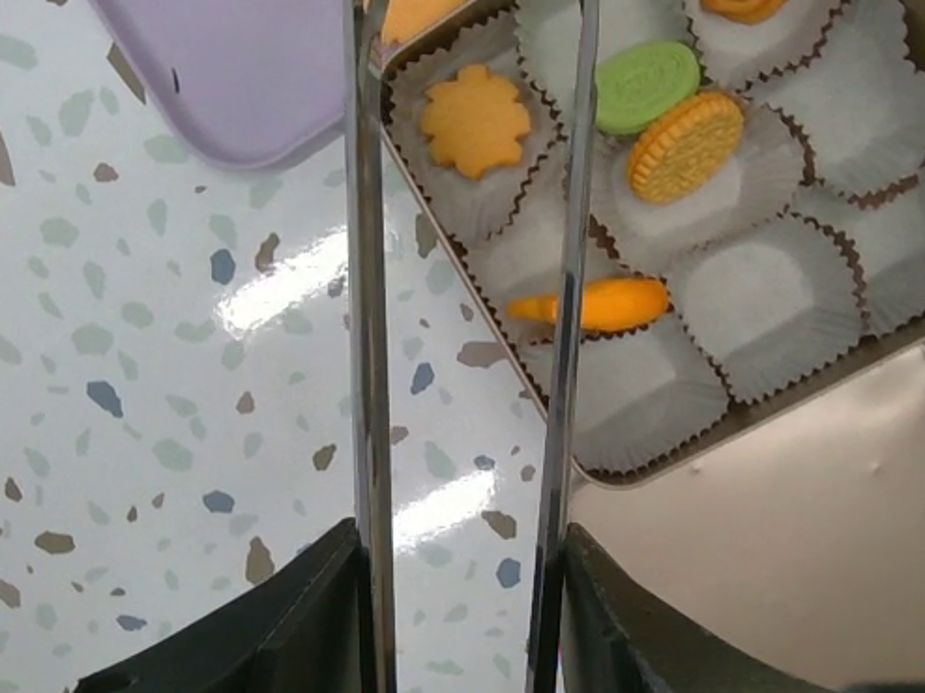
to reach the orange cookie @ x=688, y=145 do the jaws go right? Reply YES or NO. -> YES.
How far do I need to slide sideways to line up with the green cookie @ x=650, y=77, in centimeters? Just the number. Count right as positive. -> +6.6
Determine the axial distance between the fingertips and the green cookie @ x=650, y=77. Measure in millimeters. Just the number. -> 196
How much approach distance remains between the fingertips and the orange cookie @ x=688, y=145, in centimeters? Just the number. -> 17.4
